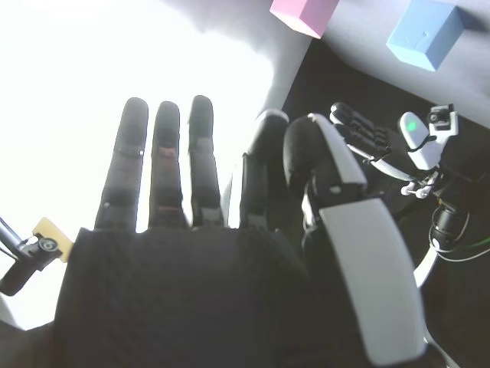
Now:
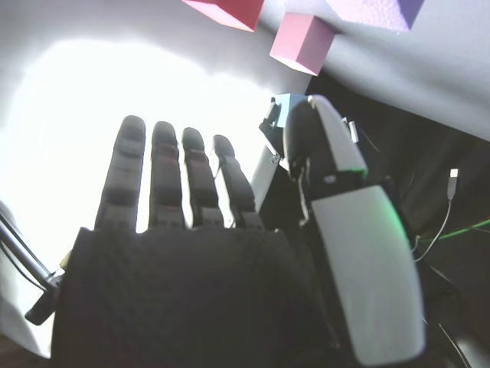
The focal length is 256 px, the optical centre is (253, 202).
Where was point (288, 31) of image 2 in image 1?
out of view
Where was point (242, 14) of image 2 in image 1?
out of view
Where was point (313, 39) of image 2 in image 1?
out of view
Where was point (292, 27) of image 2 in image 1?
out of view
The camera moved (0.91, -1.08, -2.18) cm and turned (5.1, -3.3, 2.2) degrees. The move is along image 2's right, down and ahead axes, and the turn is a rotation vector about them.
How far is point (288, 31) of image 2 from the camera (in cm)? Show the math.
Match in image 1: out of view, so can't triangulate
Depth by eye ≈ 38.4 cm
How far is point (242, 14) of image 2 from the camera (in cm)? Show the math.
Match in image 1: out of view, so can't triangulate
Depth by eye ≈ 27.0 cm
